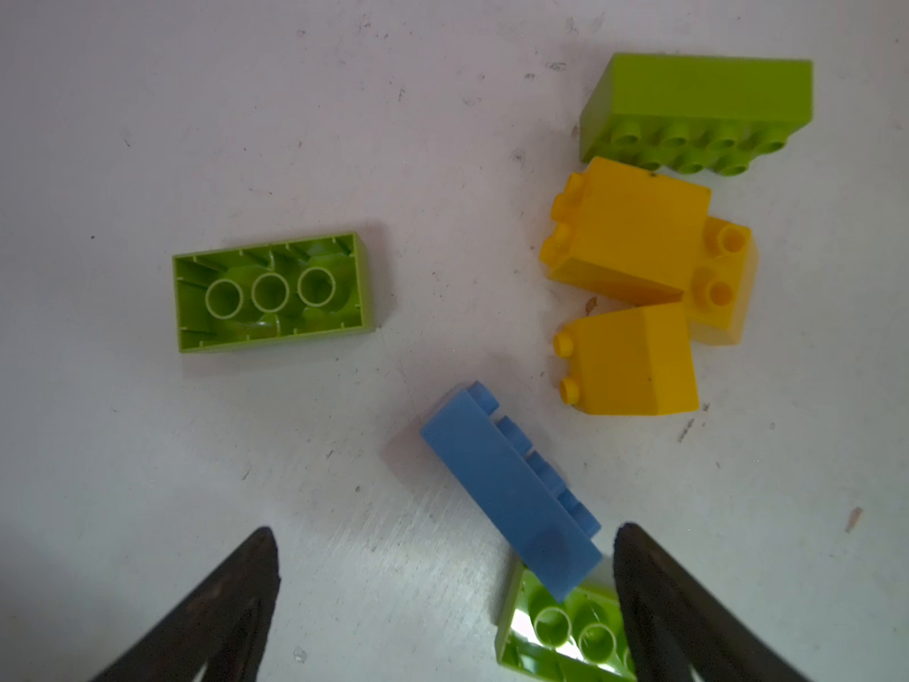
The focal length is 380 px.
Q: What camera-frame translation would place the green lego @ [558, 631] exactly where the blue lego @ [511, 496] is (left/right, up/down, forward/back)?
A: left: 19 mm / up: 51 mm / back: 16 mm
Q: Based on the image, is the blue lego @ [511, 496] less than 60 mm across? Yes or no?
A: yes
